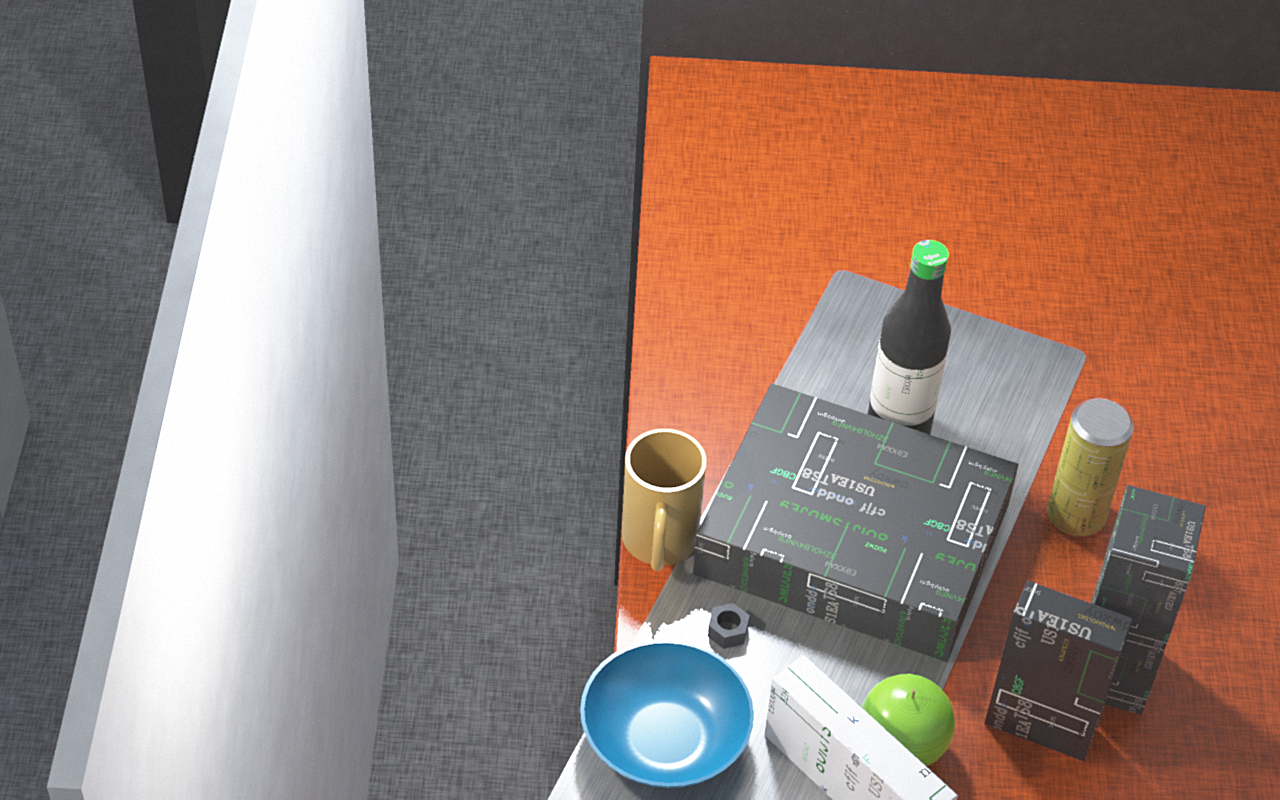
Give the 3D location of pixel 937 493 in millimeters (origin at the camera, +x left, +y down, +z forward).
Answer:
(-257, 81, 2095)

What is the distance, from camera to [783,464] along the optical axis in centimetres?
210.9

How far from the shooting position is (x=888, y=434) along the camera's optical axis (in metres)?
2.14

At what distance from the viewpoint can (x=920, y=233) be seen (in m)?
2.39

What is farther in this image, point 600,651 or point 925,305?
point 600,651

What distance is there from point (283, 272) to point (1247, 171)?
1007 millimetres

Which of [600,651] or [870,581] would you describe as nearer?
[870,581]

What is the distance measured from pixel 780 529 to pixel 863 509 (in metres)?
0.08

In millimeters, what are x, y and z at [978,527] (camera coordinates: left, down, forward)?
(-289, 109, 2072)

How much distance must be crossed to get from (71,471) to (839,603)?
1.61 m

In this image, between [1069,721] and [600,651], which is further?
[600,651]

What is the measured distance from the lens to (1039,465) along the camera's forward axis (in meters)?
2.20

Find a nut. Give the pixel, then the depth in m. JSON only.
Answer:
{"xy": [728, 616], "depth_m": 2.065}

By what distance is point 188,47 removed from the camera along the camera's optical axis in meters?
3.39

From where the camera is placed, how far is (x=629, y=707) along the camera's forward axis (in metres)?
2.01

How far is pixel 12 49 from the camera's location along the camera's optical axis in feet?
12.79

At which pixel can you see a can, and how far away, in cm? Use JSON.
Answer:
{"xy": [1090, 467], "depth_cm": 207.0}

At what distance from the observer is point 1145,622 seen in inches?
76.21

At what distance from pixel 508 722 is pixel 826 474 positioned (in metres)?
1.11
